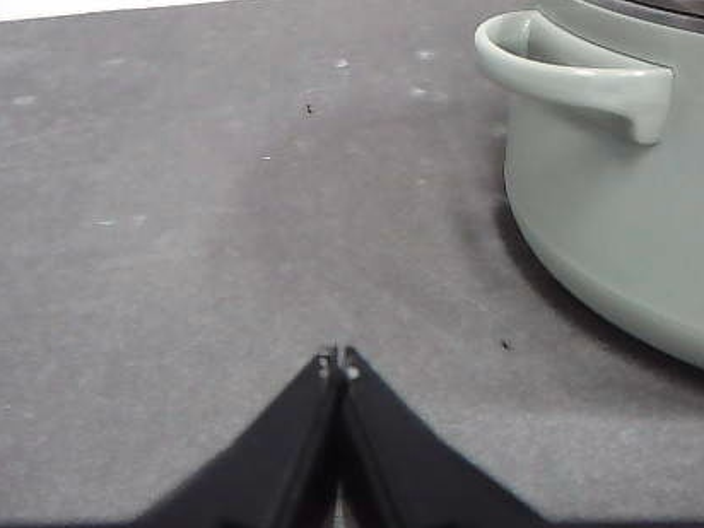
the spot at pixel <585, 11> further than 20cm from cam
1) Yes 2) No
1) Yes
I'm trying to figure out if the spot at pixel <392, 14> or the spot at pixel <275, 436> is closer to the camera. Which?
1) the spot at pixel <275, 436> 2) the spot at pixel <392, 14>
1) the spot at pixel <275, 436>
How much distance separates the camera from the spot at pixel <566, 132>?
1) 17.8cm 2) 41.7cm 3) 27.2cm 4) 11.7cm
3) 27.2cm
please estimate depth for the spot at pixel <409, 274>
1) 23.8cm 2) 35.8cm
2) 35.8cm
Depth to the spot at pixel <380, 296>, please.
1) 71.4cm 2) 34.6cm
2) 34.6cm
